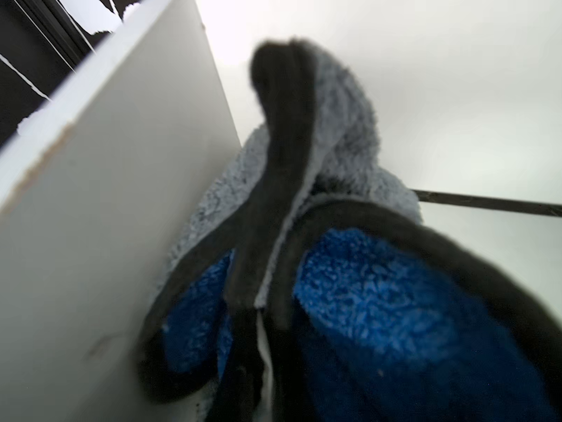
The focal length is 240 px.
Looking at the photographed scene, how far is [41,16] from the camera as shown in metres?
0.277

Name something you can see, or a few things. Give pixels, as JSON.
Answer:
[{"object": "cloth", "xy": [351, 284]}]

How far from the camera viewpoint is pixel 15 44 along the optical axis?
0.268 metres

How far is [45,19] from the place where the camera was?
11.06 inches

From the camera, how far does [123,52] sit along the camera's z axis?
0.052 metres

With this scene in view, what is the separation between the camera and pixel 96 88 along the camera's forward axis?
0.157 ft

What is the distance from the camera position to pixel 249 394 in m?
0.061

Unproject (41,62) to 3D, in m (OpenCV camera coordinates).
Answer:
(-0.333, -0.194, 0.297)

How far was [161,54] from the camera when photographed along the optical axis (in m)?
0.061

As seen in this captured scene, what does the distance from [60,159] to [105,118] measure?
0.012m

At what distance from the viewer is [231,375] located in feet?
0.216

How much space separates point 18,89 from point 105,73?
39.7 cm

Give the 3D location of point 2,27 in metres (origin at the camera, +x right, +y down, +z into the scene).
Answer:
(-0.339, -0.208, 0.254)
